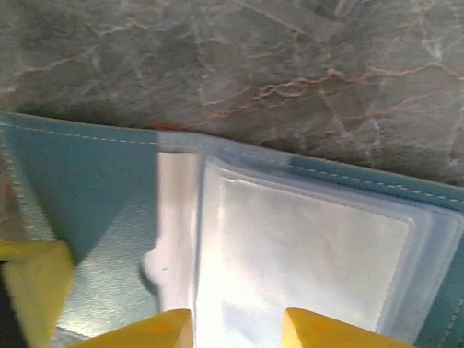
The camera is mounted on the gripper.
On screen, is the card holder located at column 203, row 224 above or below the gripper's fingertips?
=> above
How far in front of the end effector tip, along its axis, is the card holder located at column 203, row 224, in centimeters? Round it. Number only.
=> 4
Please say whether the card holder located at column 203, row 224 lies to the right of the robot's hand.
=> nope
